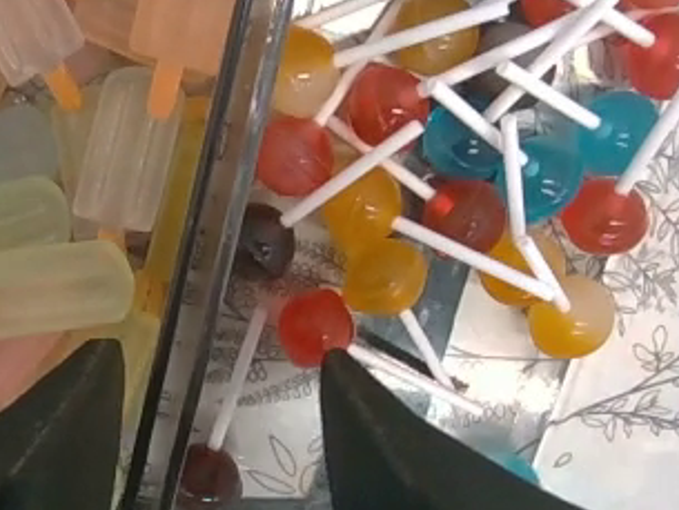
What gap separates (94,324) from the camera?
154mm

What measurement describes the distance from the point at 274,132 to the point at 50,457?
7.2cm

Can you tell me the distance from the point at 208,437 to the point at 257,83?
90mm

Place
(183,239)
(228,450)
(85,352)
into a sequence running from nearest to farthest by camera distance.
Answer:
(183,239) < (85,352) < (228,450)

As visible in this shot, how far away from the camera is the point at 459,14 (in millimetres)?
138

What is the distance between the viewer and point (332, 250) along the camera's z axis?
165 millimetres

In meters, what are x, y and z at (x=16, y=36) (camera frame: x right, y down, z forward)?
(-0.054, -0.036, 0.140)

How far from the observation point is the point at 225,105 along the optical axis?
10.4 centimetres

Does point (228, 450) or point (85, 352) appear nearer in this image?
point (85, 352)

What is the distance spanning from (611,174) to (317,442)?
76 mm

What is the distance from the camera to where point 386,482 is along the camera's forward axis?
9.0 cm

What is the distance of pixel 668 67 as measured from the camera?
15.1cm

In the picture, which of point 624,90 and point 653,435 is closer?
point 624,90

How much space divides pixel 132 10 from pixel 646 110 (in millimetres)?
87

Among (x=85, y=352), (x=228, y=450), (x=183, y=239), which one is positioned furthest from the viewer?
(x=228, y=450)

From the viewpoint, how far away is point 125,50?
0.141 metres

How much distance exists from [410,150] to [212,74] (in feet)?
0.126

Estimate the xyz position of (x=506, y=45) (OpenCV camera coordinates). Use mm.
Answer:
(25, -32, 139)

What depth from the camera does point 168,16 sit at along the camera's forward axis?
0.139m

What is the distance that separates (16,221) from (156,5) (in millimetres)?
45

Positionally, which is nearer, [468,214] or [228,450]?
[468,214]

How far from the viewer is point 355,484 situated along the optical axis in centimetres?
10.4

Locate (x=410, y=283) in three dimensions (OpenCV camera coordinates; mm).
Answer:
(12, 5, 159)
